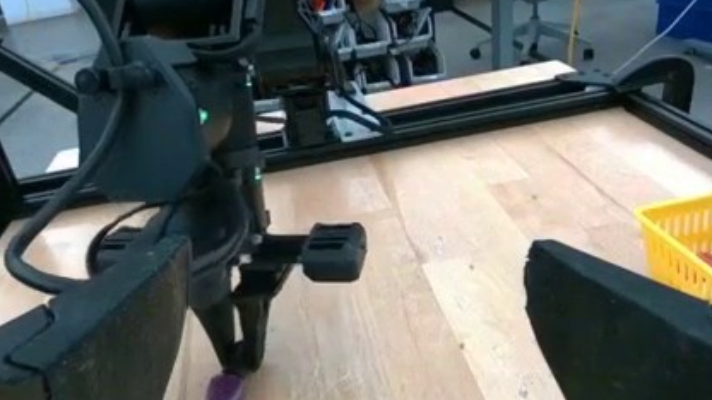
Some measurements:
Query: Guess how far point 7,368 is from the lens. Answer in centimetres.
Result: 5 centimetres
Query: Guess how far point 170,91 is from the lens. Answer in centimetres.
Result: 23 centimetres
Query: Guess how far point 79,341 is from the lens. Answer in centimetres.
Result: 6 centimetres
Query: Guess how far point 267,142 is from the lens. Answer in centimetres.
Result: 66 centimetres
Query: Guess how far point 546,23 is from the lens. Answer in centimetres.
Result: 328 centimetres
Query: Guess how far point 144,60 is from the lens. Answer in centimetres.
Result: 23 centimetres
